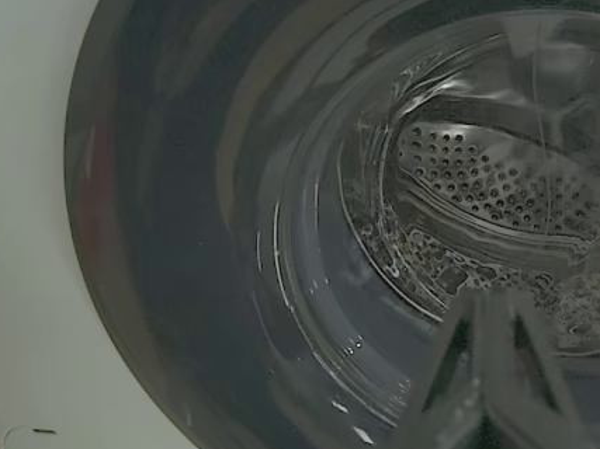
[request] How far does pixel (512,68) lie from the point of view of this shot in metres? Leave out the unit.
[reply] 0.329
[request] Looking at this photo, what's the depth of pixel (409,338) in metres? Leave out the unit.
[reply] 0.449
[request] What distance is pixel (418,9) from the camera at in metres? Leave out the unit.
[reply] 0.310
[request] How far is pixel (585,372) from me, looking through this camera in metres? Leave out the unit.
[reply] 0.421
[request] Pixel (512,68) from pixel (585,372), distance in metres? Leave out the unit.
[reply] 0.215
